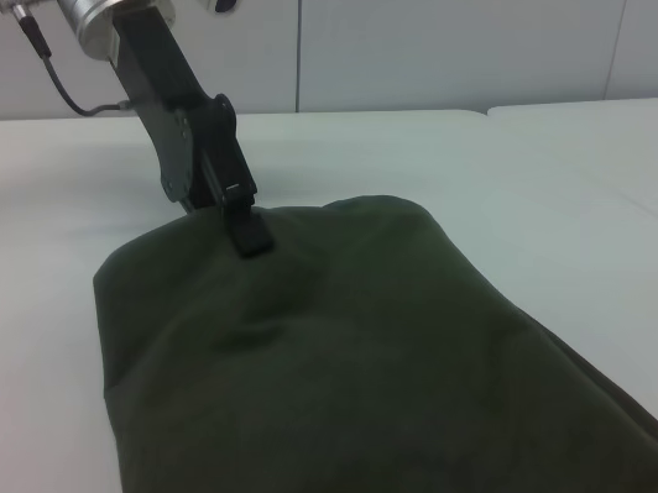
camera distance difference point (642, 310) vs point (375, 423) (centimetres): 12
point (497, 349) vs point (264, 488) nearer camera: point (264, 488)
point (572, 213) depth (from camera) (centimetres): 58
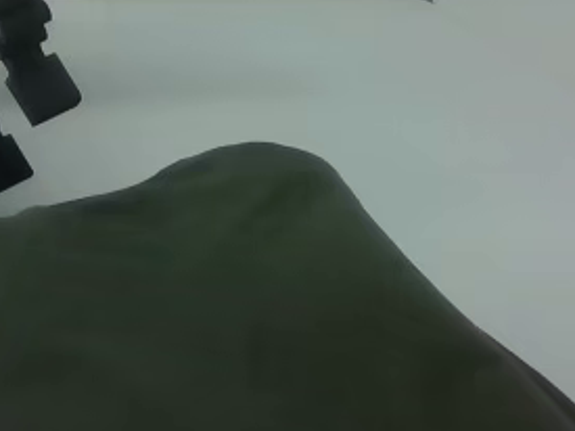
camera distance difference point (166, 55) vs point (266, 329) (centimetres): 27
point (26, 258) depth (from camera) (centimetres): 46
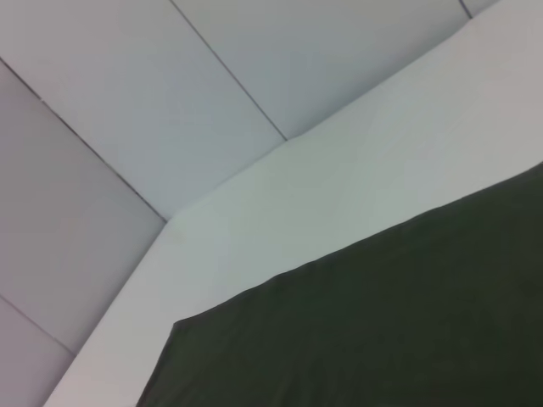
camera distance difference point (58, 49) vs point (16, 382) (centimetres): 16
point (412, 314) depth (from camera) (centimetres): 40
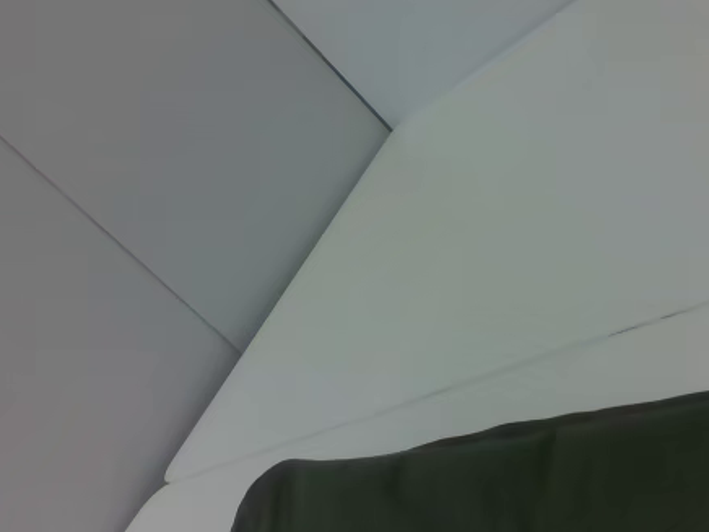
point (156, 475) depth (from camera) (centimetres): 96
